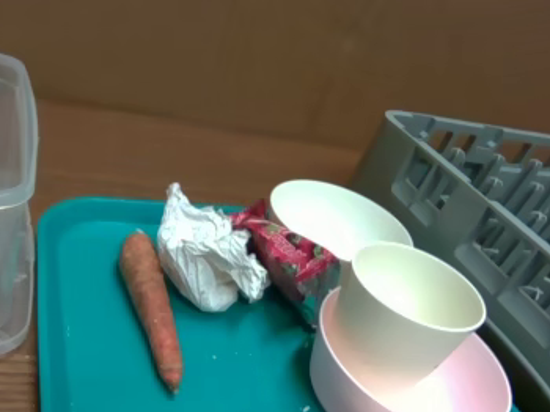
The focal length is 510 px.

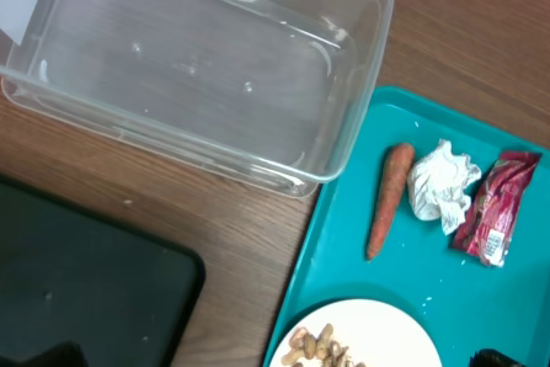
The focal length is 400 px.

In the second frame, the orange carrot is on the right.
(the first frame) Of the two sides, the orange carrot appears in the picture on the left.
